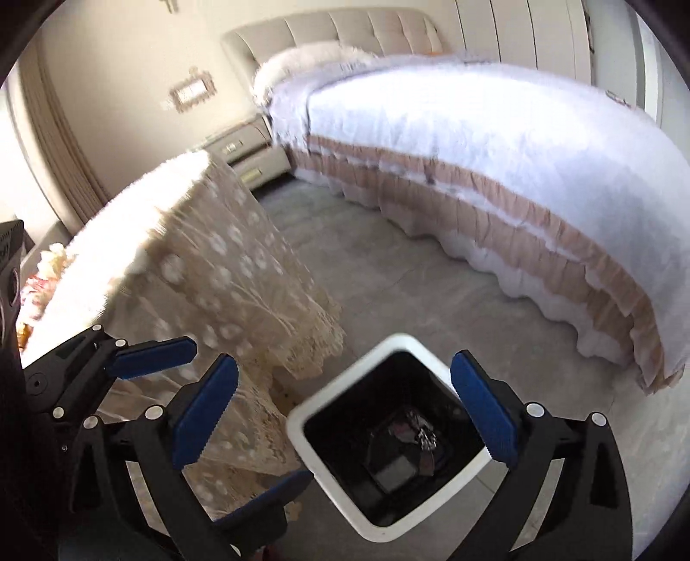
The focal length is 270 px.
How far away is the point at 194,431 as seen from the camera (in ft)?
0.218

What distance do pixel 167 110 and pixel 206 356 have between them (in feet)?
5.439

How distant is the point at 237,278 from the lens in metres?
0.254

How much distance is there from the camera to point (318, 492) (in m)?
0.433

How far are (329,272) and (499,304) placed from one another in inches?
21.04

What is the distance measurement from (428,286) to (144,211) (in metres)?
0.692

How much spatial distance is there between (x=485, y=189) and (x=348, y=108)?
506 millimetres

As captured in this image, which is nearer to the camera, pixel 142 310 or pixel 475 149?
pixel 142 310

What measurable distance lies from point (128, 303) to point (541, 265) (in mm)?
677

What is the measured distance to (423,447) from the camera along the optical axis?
446 millimetres

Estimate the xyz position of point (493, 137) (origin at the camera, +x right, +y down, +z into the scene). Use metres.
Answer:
(0.289, -0.283, 0.400)

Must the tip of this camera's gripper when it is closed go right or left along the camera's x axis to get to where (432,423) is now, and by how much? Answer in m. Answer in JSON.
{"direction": "right", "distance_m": 0.176}

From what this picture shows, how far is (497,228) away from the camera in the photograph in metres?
0.534

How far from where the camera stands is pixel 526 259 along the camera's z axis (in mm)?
499

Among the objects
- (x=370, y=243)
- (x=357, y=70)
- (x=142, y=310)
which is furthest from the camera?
(x=357, y=70)

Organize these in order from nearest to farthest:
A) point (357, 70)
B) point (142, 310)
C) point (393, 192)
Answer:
point (142, 310), point (393, 192), point (357, 70)

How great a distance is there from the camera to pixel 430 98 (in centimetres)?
48.7

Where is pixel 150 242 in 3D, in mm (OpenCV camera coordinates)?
(-160, -33, 174)

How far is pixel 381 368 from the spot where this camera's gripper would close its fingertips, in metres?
0.228

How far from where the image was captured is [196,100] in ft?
3.730

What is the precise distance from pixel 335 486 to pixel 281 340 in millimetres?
190

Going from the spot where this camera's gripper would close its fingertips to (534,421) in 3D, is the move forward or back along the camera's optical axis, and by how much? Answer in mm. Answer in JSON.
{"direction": "back", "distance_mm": 73}

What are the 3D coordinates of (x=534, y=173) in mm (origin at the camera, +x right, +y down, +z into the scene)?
(347, -200, 361)

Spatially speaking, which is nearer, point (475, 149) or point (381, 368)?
point (381, 368)

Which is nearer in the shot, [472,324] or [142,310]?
[142,310]

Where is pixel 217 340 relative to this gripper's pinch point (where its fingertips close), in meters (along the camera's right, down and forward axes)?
(-0.141, 0.027, 0.134)

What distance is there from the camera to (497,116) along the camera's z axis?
0.370 m
